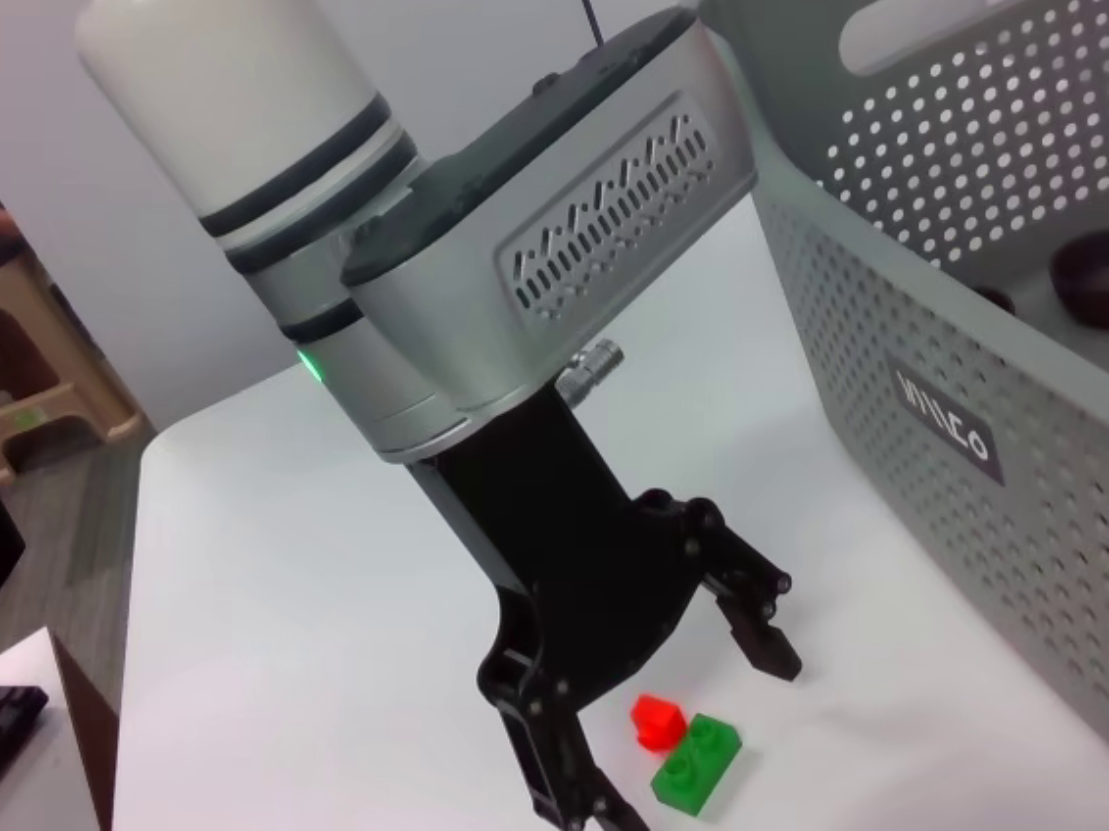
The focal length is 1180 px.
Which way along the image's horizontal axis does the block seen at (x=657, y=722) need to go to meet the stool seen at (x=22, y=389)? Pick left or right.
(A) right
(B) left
B
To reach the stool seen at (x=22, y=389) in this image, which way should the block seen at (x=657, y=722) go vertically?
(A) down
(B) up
B
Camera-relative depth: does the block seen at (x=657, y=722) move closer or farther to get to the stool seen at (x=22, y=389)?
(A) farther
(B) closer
A
